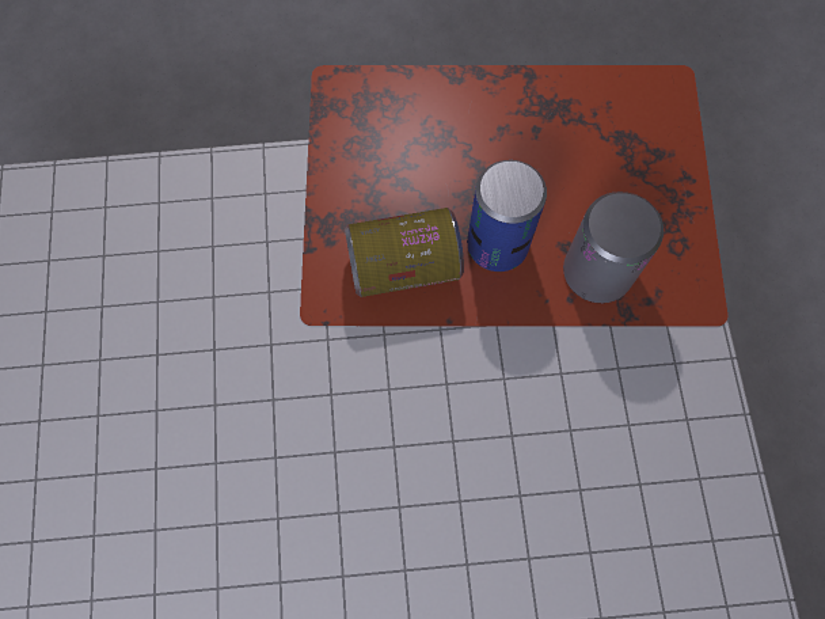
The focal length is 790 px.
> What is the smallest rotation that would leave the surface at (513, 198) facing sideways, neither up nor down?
90°
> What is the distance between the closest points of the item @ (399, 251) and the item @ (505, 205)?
1.5 centimetres
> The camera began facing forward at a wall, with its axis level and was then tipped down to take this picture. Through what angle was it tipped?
70°
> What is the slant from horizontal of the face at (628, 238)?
0°
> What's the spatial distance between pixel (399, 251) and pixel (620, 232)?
20.7 centimetres
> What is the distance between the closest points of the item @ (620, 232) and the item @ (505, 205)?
3.9 centimetres
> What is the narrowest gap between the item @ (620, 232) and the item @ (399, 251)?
10.8 centimetres
